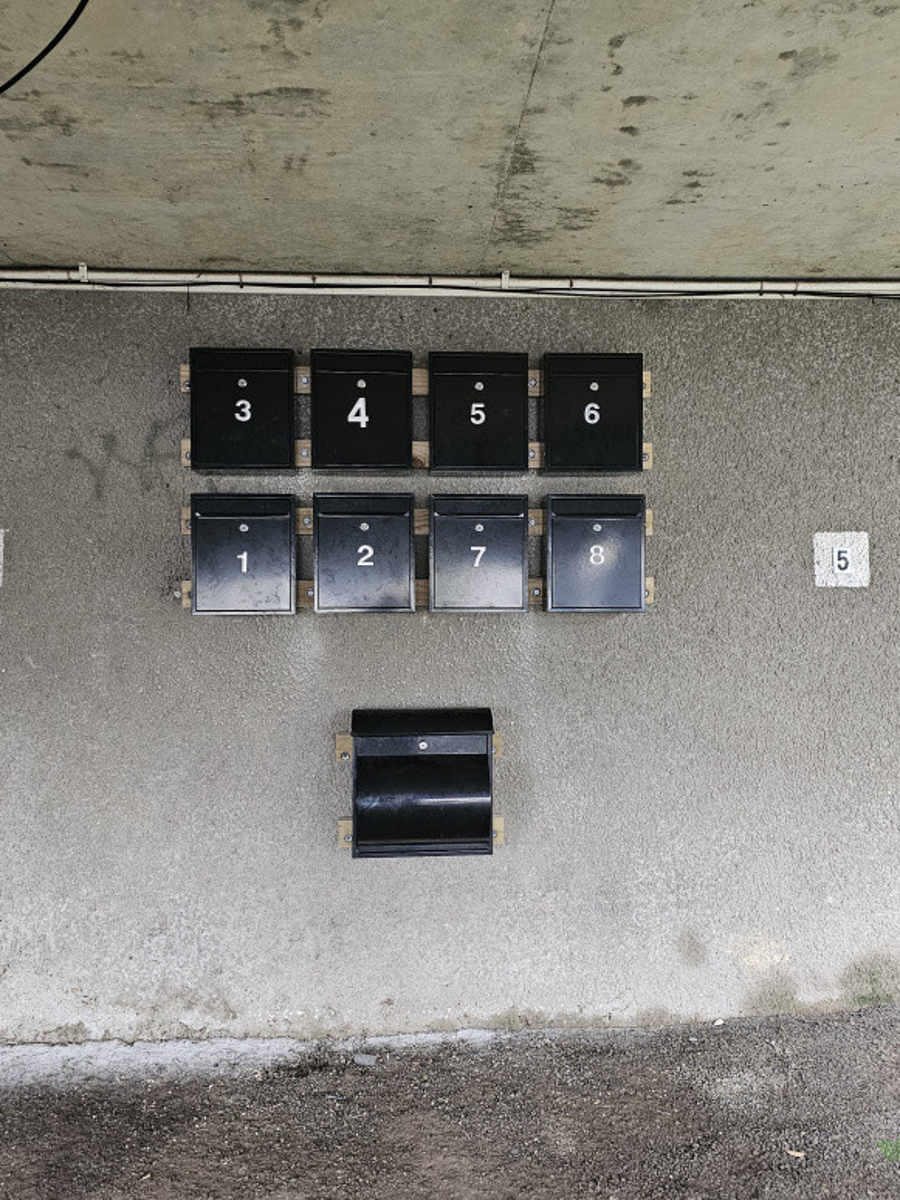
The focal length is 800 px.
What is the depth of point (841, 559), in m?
2.334
